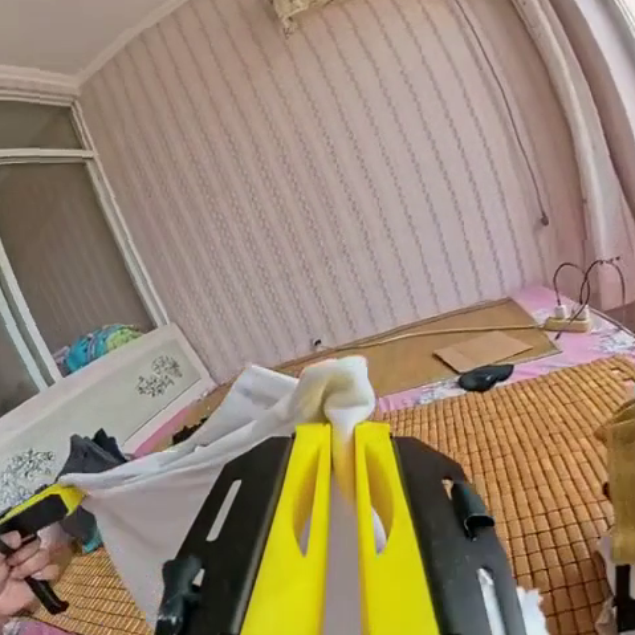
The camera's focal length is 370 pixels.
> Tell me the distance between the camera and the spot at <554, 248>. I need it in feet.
about 4.9 ft
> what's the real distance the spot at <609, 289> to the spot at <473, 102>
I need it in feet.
about 3.2 ft
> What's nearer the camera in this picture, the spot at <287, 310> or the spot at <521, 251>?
the spot at <521, 251>
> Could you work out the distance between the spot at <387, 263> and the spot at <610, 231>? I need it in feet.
about 3.2 ft
